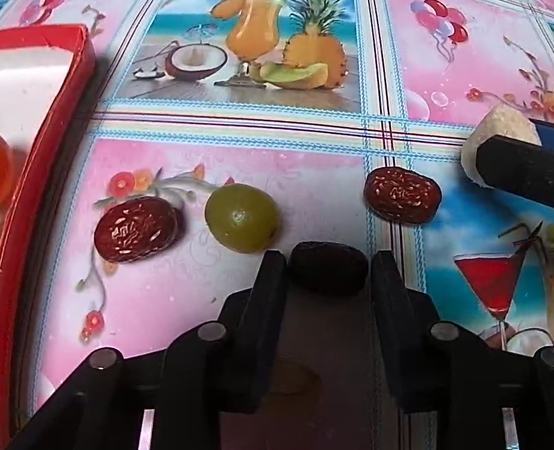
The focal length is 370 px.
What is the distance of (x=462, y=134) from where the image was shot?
16.0cm

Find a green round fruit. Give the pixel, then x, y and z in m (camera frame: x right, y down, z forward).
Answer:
[242, 218], at (-0.012, -0.002, 0.123)

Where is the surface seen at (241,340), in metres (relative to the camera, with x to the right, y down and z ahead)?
(-0.008, 0.026, 0.079)

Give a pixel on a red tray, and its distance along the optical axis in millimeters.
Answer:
[48, 159], 131 millimeters

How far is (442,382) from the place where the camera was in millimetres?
64

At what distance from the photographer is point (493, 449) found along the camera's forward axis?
4.3 centimetres

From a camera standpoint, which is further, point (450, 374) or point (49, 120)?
point (49, 120)

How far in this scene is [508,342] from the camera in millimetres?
120

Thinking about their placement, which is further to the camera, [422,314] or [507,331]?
[507,331]

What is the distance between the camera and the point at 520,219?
0.14 m

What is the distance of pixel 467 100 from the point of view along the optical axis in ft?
0.55

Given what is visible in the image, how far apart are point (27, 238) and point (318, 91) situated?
0.15 metres

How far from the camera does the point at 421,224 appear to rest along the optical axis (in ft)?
0.46

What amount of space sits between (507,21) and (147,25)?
253mm

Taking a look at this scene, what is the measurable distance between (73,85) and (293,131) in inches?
4.12

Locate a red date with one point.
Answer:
[137, 228]

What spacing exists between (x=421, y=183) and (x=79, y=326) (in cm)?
14.1

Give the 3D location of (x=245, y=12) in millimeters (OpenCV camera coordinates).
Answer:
(-22, -125, 193)

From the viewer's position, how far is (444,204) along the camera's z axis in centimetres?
14.5

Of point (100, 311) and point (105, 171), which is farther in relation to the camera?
point (105, 171)

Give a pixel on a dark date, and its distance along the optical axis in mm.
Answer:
(328, 267), 122 mm
